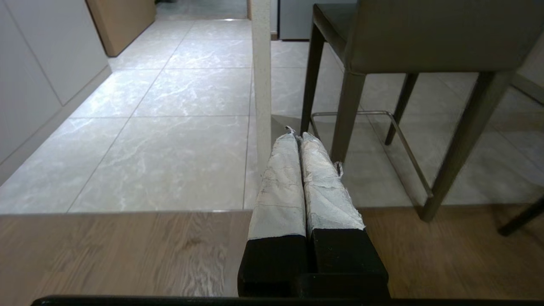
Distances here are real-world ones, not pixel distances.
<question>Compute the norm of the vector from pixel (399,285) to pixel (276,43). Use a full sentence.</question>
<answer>Between pixel (399,285) and pixel (276,43), the distance is 1.95 m.</answer>
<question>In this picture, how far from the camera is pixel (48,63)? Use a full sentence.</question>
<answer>Measured from the camera, pixel (48,63) is 1.28 m away.</answer>
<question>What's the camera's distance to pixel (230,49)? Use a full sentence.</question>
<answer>From where the picture was taken, pixel (230,49) is about 2.14 m away.</answer>
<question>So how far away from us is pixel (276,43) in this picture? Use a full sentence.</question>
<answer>As far as I can tell, pixel (276,43) is 2.21 m from the camera.</answer>
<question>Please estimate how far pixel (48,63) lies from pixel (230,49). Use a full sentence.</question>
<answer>In the real scene, pixel (48,63) and pixel (230,49) are separated by 1.19 m, point to point.</answer>
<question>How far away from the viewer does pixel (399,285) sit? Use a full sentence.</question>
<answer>Seen from the camera, pixel (399,285) lies at a depth of 0.78 m.</answer>
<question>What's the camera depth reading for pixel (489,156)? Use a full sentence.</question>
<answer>Along the camera's viewing axis, pixel (489,156) is 1.20 m out.</answer>
